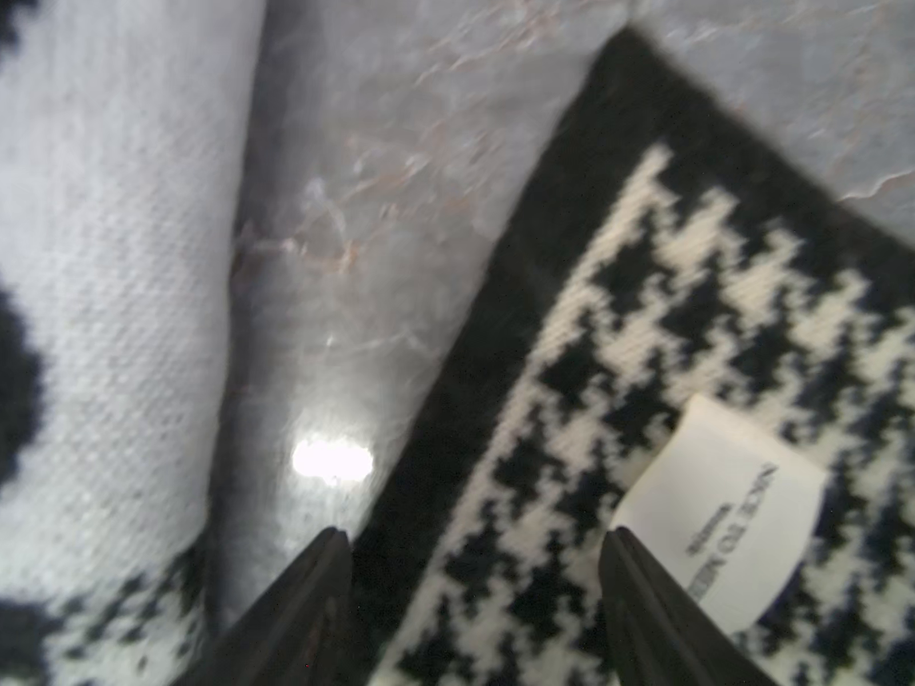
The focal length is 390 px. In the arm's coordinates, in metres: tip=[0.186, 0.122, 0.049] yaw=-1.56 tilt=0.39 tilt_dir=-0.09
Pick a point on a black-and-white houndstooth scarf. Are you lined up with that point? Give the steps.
Black-and-white houndstooth scarf: pixel (661, 332)
Where the gripper would land: (465, 489)
Error right in the image ≈ 0.066 m
Error up in the image ≈ 0.050 m
Image right, in the arm's axes = (cos(yaw), sin(yaw)) = (cos(-1.56), sin(-1.56)) = (0.011, -1.000)
Image up, in the arm's axes = (-sin(yaw), cos(yaw)) = (1.000, 0.011)
Move = error right × image right + error up × image up = 0.066 × (0.011, -1.000) + 0.050 × (1.000, 0.011) = (0.051, -0.065) m
New position = tip + move = (0.186, 0.122) + (0.051, -0.065) = (0.237, 0.057) m
Distance to move = √(0.051² + (-0.065)²) = 0.083 m
Lined up (within 0.02 m)? 0.083 ≥ 0.02, so no
